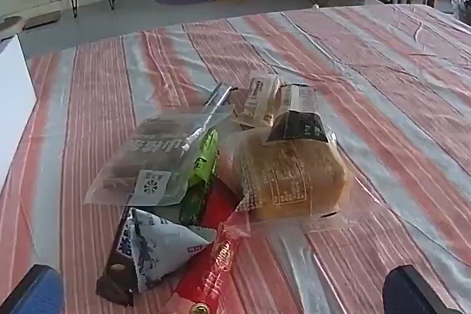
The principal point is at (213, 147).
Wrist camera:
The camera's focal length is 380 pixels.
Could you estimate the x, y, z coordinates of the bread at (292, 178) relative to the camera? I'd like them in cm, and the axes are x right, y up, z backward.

[4.9, -1.4, -25.5]

